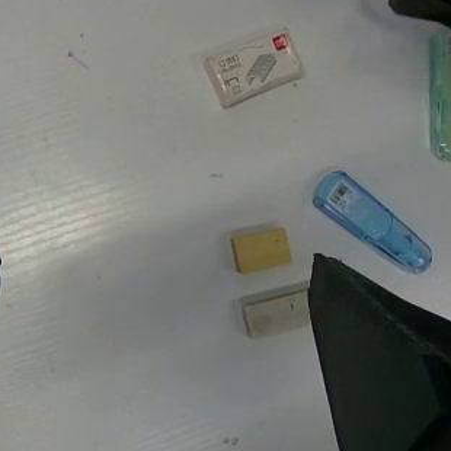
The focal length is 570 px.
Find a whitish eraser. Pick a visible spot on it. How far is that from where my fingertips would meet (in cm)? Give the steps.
Where the fingertips would meet: pixel (149, 264), depth ≈ 14.9 cm
Whitish eraser: pixel (278, 312), depth ≈ 33.9 cm
Forward = object depth − fingertip depth = 33.9 − 14.9 = 19.0 cm
Right of the fingertips ≈ 6.9 cm
Down from the fingertips ≈ 5.0 cm
Straight-line distance = √(forward² + right² + down²) = √(19.0² + 6.9² + 5.0²) = 20.8 cm
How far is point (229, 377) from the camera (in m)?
0.34
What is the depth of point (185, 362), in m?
0.34
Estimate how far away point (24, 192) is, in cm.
33.6
